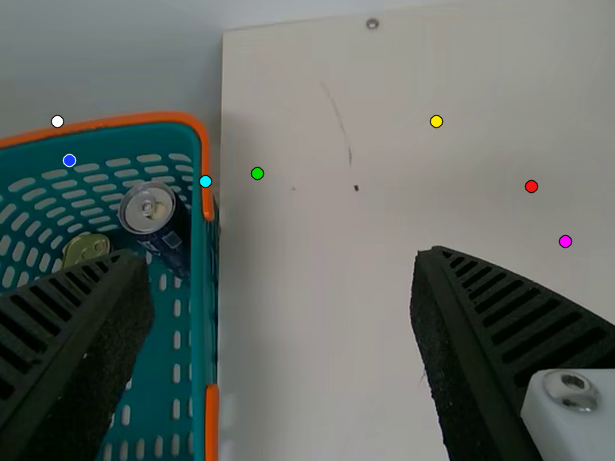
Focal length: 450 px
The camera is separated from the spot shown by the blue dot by 0.449m.
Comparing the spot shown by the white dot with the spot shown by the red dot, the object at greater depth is the spot shown by the white dot.
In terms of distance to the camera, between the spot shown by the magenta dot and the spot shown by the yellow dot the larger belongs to the spot shown by the yellow dot.
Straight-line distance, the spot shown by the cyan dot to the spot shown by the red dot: 0.282m.
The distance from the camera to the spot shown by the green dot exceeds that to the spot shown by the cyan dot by 0.074m.
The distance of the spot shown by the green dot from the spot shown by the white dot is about 0.368m.
